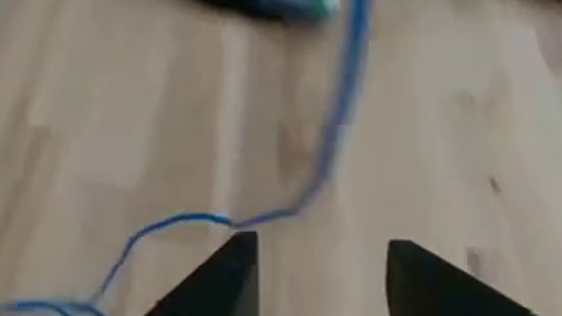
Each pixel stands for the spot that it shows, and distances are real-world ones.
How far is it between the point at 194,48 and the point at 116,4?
0.246 feet

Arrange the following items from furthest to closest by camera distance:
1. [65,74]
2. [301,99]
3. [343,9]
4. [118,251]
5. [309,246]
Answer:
[343,9], [301,99], [65,74], [309,246], [118,251]

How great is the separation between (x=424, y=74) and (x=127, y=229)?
28.8 centimetres

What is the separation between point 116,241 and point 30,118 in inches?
4.32

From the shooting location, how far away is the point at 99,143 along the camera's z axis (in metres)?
0.379

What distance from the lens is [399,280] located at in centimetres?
9.3

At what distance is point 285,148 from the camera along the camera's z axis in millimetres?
414

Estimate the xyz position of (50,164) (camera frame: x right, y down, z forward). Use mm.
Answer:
(-148, 4, 362)

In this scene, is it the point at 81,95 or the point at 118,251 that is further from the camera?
the point at 81,95

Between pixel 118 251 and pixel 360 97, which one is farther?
pixel 360 97

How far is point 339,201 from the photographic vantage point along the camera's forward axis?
0.397m

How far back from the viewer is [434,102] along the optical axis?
0.478 m

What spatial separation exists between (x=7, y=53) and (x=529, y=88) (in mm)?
436

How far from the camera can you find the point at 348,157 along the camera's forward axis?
16.61 inches

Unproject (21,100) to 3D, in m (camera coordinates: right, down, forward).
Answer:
(-0.177, -0.039, 0.384)

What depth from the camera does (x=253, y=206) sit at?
14.89 inches

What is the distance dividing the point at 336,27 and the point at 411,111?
0.345 feet

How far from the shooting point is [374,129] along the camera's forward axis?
44.5 cm

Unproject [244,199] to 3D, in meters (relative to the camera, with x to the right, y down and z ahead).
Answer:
(-0.024, 0.028, 0.380)

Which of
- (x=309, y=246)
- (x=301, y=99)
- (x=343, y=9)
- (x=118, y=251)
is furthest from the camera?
(x=343, y=9)

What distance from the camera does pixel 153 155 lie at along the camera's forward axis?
0.384 metres

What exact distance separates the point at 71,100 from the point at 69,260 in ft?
0.400
